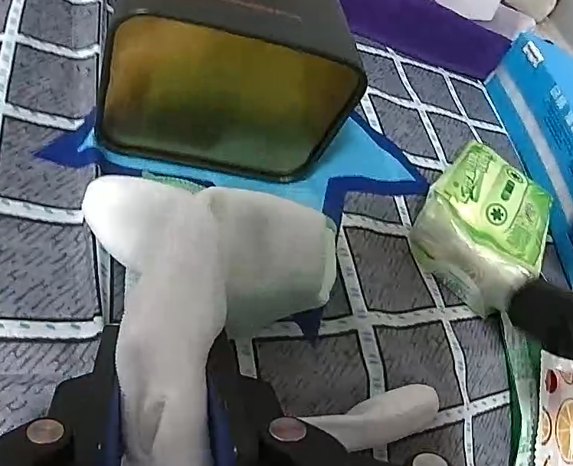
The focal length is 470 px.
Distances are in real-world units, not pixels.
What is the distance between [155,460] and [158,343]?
25mm

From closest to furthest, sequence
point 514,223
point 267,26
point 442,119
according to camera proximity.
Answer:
point 267,26
point 514,223
point 442,119

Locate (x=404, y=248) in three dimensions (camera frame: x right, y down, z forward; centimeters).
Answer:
(4.9, 0.6, 18.9)

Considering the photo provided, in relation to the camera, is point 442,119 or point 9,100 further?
point 442,119

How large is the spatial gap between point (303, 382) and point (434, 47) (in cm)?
23.0

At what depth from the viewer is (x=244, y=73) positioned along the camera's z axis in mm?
135

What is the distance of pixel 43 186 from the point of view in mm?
135

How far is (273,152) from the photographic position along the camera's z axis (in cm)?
16.9

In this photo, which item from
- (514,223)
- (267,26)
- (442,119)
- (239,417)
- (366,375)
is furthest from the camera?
(442,119)

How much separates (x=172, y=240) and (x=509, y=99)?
0.273m

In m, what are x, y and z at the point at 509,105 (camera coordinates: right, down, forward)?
(0.157, -0.082, 0.288)

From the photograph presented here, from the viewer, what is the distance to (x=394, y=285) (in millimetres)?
176

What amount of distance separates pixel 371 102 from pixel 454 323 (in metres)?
0.115

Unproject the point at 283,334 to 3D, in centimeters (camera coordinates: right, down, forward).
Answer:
(0.0, 3.2, 14.7)

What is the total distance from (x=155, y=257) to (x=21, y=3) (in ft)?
0.485

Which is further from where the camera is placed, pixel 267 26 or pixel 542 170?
pixel 542 170

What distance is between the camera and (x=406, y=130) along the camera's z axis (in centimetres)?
23.3

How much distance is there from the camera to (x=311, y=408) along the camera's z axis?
0.452ft

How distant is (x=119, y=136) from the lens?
15.5 cm

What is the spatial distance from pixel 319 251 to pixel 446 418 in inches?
3.20

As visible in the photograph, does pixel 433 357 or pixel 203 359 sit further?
pixel 433 357

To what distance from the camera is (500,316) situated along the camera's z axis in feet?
0.624

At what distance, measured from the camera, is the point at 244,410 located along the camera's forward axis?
8.6cm
